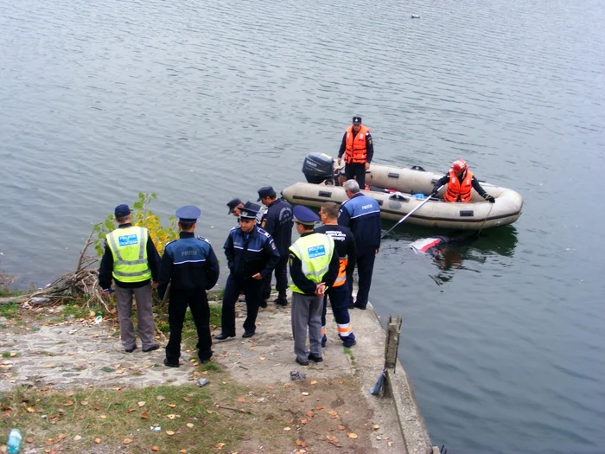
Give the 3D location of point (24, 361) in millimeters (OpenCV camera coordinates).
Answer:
(-3175, 1531, 7746)

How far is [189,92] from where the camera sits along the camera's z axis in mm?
23562

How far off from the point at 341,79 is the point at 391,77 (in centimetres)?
221

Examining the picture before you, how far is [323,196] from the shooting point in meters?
15.6

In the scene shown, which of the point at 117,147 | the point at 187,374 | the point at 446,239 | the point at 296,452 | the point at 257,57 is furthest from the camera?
the point at 257,57

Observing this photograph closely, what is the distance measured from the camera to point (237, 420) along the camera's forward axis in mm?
6684

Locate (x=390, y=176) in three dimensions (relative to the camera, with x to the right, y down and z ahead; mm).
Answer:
(2146, -1226, 16578)

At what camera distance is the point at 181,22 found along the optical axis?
108ft

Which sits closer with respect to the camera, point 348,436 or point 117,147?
point 348,436

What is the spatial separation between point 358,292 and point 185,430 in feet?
12.6

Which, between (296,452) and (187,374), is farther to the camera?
(187,374)

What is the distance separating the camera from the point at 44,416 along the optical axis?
254 inches

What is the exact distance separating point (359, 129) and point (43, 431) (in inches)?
403

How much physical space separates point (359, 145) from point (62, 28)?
67.6 feet

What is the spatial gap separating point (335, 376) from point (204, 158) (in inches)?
469

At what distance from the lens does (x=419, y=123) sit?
22.8m

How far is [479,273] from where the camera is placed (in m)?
13.7

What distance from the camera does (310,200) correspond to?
15.8 m

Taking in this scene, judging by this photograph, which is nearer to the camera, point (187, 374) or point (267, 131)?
point (187, 374)

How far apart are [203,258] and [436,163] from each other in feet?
44.5

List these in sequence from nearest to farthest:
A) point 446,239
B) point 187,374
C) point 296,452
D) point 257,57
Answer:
point 296,452 < point 187,374 < point 446,239 < point 257,57

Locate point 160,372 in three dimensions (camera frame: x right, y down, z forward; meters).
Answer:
(-1.59, 1.62, 7.56)

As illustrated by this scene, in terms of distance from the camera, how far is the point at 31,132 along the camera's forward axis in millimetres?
19406
